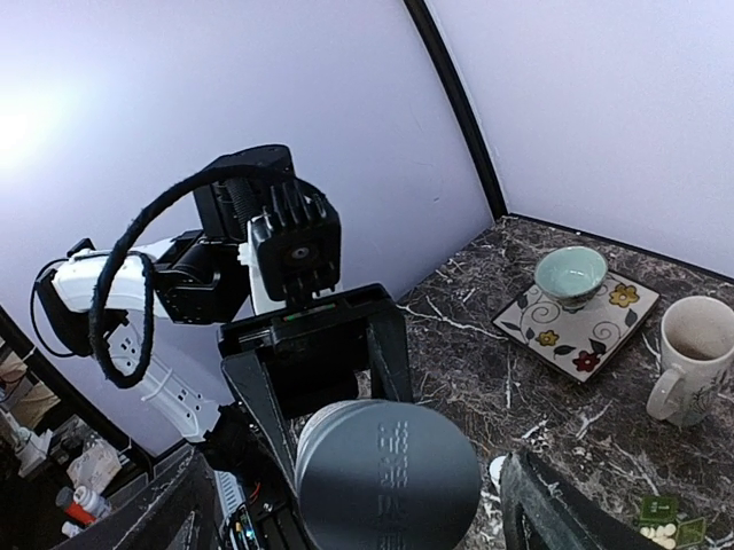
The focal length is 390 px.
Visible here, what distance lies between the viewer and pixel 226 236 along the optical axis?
0.27 m

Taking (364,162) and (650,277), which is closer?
(650,277)

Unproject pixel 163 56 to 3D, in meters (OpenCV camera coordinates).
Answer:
(-0.327, -0.371, 0.540)

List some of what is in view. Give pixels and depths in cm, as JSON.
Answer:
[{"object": "grey cap", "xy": [388, 476], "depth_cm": 9.3}]

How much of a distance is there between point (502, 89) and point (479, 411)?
1.976 feet

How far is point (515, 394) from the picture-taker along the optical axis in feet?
1.66

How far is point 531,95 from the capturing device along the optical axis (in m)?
0.64

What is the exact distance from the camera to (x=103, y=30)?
0.48 meters

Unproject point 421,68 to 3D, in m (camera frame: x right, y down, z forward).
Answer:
(0.140, -0.447, 0.758)

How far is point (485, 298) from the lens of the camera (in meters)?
0.69

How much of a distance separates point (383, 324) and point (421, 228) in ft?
2.23

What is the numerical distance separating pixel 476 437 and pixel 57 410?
138.6cm

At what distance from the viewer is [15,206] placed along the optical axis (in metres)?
0.49

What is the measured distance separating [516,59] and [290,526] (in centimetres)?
86.0

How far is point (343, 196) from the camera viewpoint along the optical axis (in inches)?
29.81

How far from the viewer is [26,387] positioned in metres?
0.63

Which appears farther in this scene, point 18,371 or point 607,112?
point 18,371

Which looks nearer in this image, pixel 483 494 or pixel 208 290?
pixel 208 290
